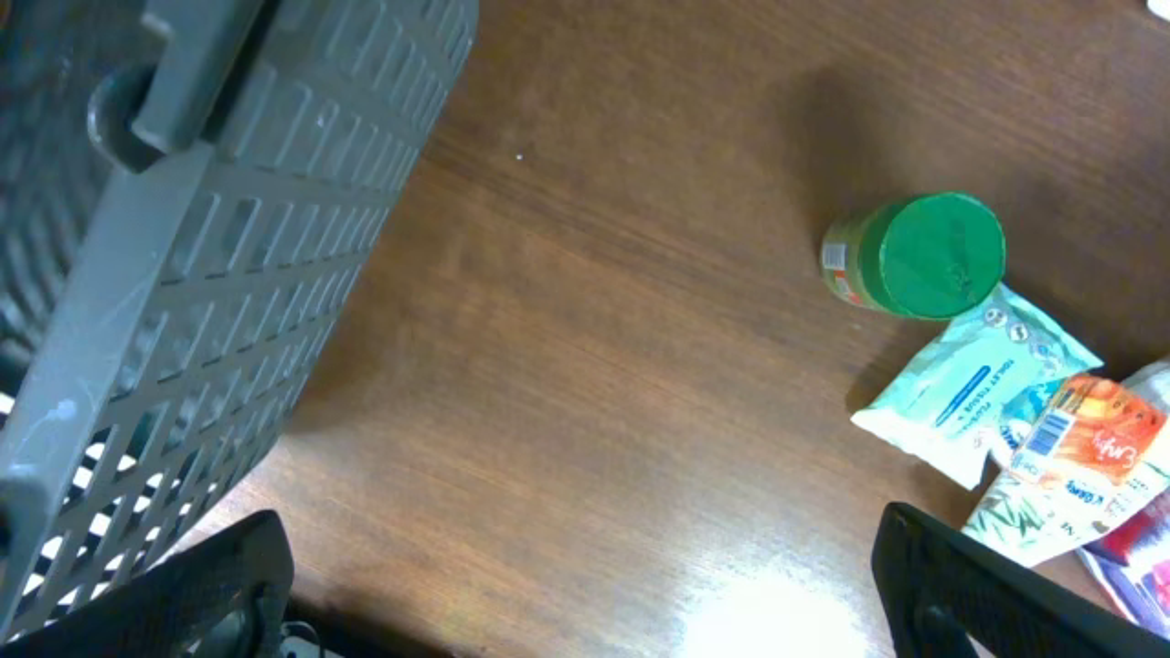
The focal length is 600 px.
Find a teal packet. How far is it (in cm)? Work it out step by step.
Location: (1000, 353)
Opposite edges: (910, 454), (1051, 318)
Size in pixels = sqrt((1051 - 910)^2 + (454 - 318)^2) = 196 px
Physical size: about 11.7 cm
Distance from the camera = focal length * physical size / size in pixels = 600 * 11.7 / 196 = 35.8 cm
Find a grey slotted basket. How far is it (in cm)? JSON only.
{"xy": [233, 234], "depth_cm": 17.6}
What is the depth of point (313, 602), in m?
0.418
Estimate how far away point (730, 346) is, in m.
0.394
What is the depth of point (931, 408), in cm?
36.8
